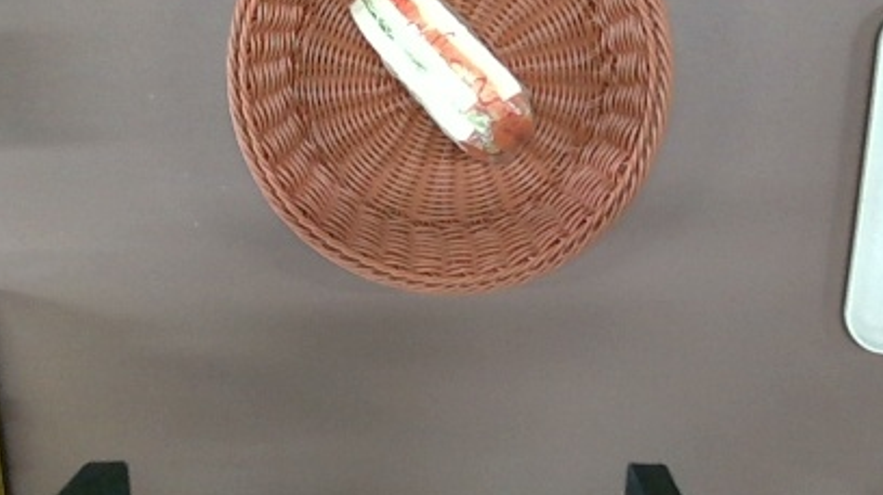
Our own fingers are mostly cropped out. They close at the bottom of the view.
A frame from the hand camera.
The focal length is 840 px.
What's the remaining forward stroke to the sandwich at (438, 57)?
352 millimetres.
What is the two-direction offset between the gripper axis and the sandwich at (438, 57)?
9 millimetres to the right / 85 millimetres up.
